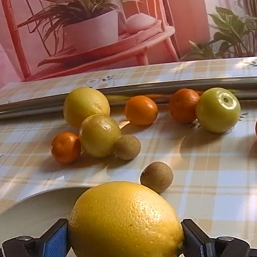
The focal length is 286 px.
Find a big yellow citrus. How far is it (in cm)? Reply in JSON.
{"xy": [124, 230], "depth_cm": 11.7}
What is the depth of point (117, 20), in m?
0.66
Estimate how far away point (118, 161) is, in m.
0.30
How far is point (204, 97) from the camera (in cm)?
27.8
